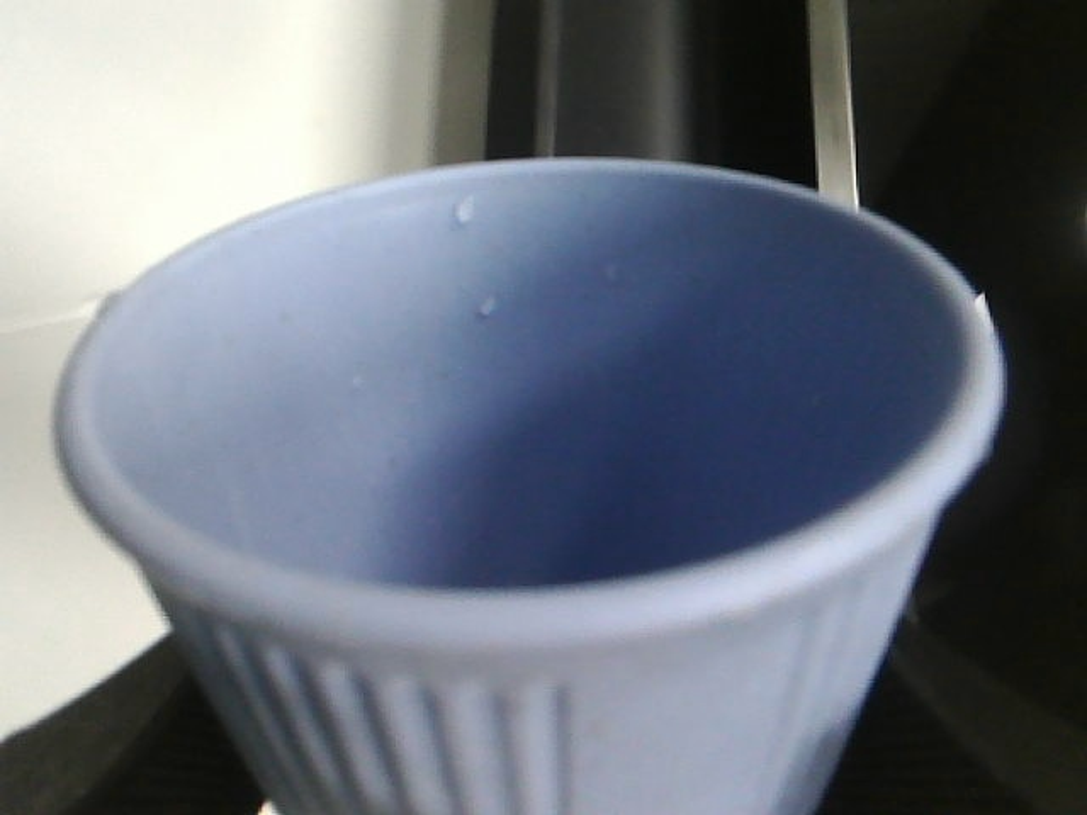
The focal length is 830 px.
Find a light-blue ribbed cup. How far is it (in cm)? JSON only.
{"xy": [522, 483], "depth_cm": 13.5}
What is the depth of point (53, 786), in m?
0.065
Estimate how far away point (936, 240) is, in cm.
36.5
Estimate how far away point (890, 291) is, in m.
0.093
